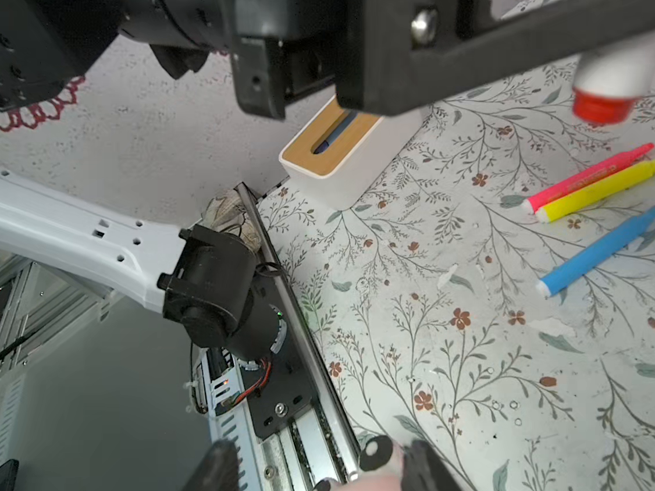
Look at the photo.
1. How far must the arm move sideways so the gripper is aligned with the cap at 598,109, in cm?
7 centimetres right.
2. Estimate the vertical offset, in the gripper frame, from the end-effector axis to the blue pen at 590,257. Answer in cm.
7 centimetres down.
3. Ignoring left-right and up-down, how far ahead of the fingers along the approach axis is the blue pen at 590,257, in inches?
9 inches.
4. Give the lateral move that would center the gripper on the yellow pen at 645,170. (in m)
0.29 metres right.
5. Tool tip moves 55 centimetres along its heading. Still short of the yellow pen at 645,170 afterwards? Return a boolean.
False
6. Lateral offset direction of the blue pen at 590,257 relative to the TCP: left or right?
Right.
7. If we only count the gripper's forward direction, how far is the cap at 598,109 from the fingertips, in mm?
37 millimetres.
